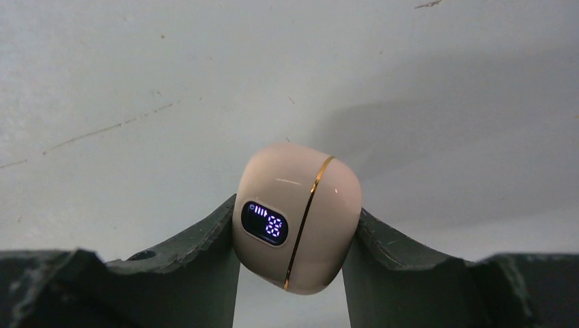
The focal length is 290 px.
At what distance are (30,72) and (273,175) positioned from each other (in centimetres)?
10.3

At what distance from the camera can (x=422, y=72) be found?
0.13 m

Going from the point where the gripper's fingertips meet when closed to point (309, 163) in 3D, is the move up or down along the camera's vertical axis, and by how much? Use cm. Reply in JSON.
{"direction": "up", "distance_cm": 1.8}

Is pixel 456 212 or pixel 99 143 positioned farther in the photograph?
pixel 456 212

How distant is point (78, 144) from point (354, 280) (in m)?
0.13

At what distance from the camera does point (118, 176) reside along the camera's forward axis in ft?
0.45

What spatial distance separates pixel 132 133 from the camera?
12.8cm

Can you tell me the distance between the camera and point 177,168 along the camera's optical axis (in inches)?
5.48

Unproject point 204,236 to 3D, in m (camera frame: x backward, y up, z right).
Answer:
(-0.089, -0.021, -0.027)

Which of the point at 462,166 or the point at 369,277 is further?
the point at 462,166

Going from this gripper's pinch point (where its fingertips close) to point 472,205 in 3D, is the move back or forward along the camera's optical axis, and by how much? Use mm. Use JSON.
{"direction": "forward", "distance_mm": 24}

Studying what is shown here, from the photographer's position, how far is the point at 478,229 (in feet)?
0.61

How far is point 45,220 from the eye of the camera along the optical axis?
0.14 m

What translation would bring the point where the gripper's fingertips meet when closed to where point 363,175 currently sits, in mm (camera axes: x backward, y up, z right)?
(-4, 12, 38)

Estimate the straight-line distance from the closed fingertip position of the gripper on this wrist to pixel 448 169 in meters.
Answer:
0.09

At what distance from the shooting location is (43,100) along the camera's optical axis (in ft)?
0.38

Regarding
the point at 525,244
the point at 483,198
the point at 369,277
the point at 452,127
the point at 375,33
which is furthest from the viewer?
the point at 525,244

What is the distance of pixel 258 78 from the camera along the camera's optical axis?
0.12 metres

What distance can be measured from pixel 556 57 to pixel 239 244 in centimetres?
16.1

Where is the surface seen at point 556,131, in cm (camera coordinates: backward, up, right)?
(-15.3, 1.8, 13.9)

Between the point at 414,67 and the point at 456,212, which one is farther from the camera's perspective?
the point at 456,212

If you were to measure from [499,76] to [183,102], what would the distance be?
0.467 feet

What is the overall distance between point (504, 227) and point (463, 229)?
0.096 feet

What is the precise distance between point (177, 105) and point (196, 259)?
0.08 m

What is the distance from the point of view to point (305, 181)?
9.5cm

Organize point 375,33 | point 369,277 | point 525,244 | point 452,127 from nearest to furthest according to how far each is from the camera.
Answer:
point 369,277 < point 375,33 < point 452,127 < point 525,244

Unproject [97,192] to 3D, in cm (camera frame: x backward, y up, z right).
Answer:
(-14.1, -1.3, -9.4)
